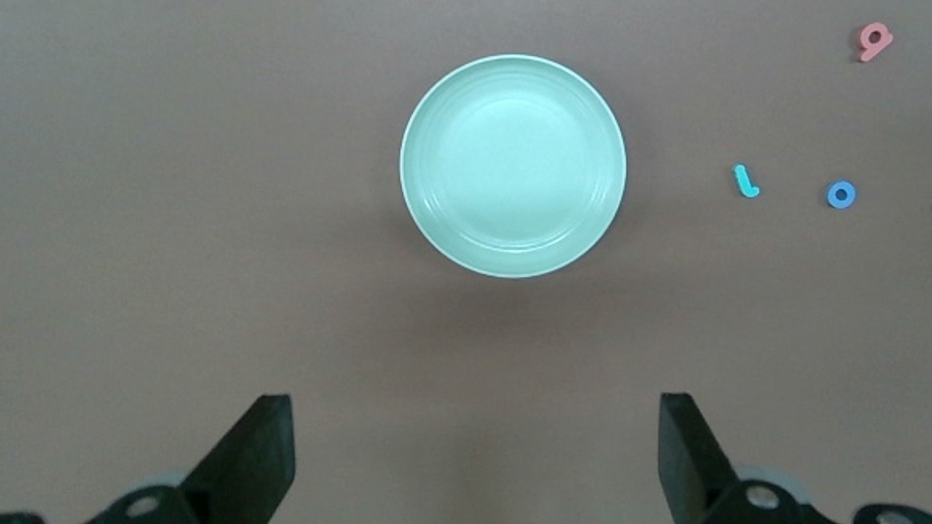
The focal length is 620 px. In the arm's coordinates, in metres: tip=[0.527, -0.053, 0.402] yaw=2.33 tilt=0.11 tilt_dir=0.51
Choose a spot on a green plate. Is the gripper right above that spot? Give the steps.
Green plate: pixel (514, 153)
Where the gripper would land: (518, 154)
Gap right in the picture ≈ -0.003 m
Gap up in the picture ≈ 0.001 m
Picture right, in the arm's axes = (cos(yaw), sin(yaw)) = (cos(2.33), sin(2.33)) = (-0.688, 0.725)
Picture up, in the arm's axes = (-sin(yaw), cos(yaw)) = (-0.725, -0.688)
Move = gap right × picture right + gap up × picture up = -0.003 × (-0.688, 0.725) + 0.001 × (-0.725, -0.688) = (0.001, -0.003) m
New position = tip + move = (0.527, -0.053) + (0.001, -0.003) = (0.528, -0.056) m
Distance to move = √(0.001² + (-0.003)²) = 0.003 m
Lined up (within 0.02 m)? 0.003 < 0.02, so yes
